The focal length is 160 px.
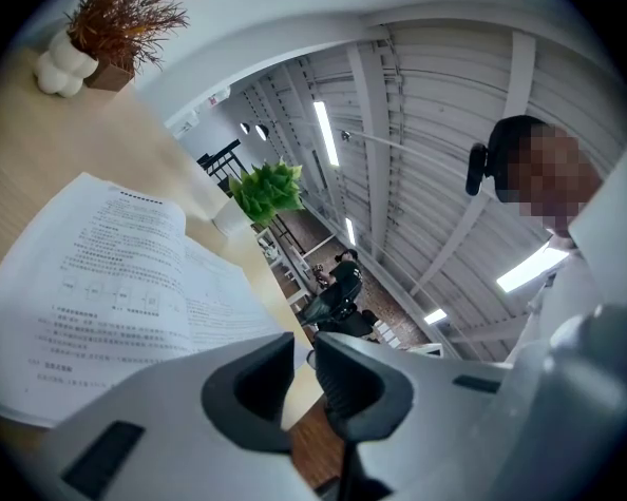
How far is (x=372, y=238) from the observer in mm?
3953

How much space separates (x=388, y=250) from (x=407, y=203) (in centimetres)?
179.2

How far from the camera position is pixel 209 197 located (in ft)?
1.699

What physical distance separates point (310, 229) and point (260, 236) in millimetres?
2583

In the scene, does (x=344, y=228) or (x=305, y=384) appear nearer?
(x=305, y=384)

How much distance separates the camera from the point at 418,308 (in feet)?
11.613

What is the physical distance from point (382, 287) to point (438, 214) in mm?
2557

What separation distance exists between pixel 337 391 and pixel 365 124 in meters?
2.591

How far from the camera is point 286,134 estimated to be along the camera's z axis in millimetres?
4113

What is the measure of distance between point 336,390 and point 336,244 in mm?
4592

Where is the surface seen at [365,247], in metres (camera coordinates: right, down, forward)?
(1.509, -0.095, 4.479)

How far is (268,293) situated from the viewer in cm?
47.2

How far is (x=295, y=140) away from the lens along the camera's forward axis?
4278 mm

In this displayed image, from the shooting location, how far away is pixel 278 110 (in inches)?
144.75

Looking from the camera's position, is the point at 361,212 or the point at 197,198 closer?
the point at 197,198

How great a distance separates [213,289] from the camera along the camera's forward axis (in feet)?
0.745

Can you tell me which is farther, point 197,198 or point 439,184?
point 439,184

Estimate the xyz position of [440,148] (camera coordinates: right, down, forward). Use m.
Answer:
(1.563, -1.265, 1.464)

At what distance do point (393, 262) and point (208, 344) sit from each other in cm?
440.7

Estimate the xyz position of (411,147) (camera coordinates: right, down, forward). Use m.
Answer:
(1.374, -1.460, 1.823)

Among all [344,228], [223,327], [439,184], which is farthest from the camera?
[344,228]

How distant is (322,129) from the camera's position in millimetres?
2270

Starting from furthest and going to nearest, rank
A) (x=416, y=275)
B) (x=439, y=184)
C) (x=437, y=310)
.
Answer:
(x=416, y=275)
(x=437, y=310)
(x=439, y=184)
